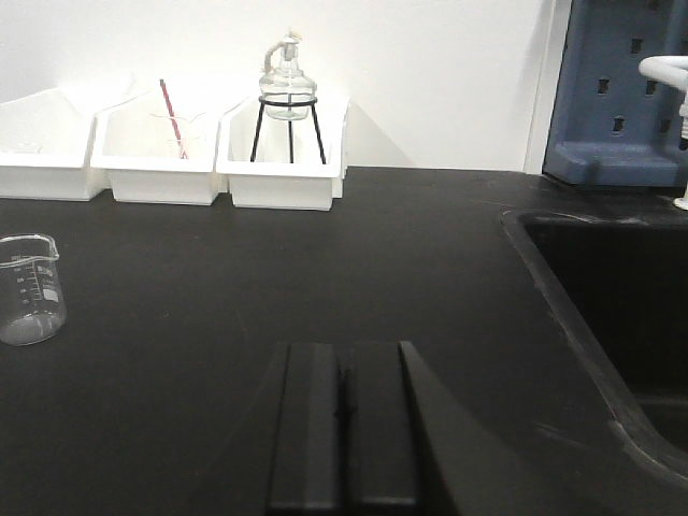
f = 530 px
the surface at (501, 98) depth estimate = 85 cm.
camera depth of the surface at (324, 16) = 81 cm.
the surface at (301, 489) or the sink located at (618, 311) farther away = The sink located at (618, 311).
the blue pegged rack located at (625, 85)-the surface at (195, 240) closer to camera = The surface at (195, 240).
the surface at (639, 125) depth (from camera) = 83 cm.
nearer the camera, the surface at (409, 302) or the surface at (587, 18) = The surface at (409, 302).
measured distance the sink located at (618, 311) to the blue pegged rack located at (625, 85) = 34 cm.
